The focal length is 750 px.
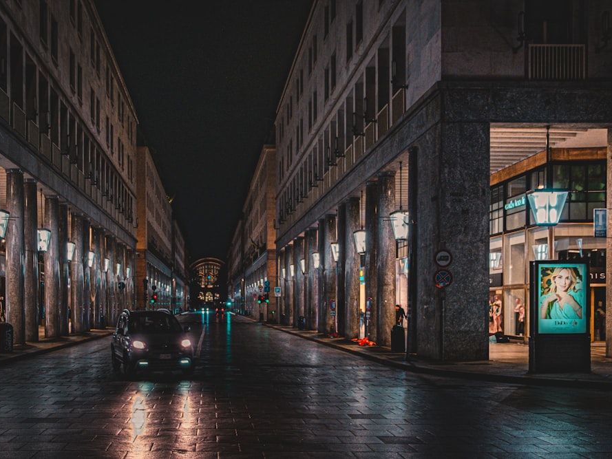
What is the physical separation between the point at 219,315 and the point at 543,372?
6076 centimetres

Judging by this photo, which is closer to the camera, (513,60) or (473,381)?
(473,381)

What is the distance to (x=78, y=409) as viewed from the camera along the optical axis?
480 inches

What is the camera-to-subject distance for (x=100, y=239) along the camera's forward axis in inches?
2032

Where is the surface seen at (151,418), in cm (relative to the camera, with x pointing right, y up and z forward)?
(-233, -285, 1130)

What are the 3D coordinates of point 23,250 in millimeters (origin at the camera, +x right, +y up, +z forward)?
(-10782, -813, 28642)

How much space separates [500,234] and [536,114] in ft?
32.7

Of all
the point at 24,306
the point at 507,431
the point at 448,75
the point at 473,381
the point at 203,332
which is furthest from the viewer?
the point at 203,332

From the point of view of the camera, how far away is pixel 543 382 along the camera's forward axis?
15960 millimetres

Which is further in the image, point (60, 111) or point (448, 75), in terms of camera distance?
point (60, 111)

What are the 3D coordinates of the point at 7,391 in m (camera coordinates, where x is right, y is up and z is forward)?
(-5.89, -3.19, 14.81)

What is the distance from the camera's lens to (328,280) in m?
40.5

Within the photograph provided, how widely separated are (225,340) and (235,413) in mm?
23471

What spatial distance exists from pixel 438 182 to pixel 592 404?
934 cm

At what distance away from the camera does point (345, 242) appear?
116 feet

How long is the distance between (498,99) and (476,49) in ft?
5.23

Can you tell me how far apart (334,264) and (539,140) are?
17560mm

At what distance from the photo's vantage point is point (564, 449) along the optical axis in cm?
890

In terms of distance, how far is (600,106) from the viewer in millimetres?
20992

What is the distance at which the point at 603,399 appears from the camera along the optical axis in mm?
13681

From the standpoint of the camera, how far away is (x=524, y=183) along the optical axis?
2812cm

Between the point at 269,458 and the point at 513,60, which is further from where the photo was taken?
the point at 513,60

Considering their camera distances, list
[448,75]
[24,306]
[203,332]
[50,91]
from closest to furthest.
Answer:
[448,75]
[24,306]
[50,91]
[203,332]
